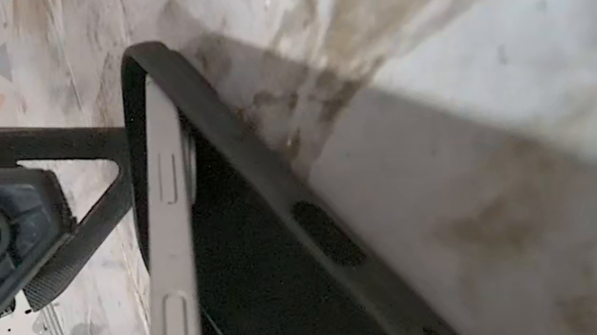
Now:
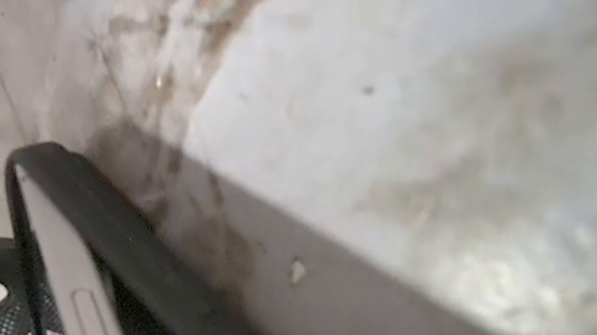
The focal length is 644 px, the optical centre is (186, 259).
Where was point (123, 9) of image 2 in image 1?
[265, 86]
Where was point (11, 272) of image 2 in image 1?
moved
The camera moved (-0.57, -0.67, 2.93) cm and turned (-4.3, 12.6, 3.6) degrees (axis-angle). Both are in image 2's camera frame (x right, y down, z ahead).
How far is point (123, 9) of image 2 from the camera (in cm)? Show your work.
In image 1: (265, 86)
Lens distortion: small, but non-square pixels can throw off triangulation
Estimated depth ~ 10.2 cm
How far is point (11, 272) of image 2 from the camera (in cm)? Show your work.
In image 1: it moved, so can't triangulate
Estimated depth ~ 15.7 cm
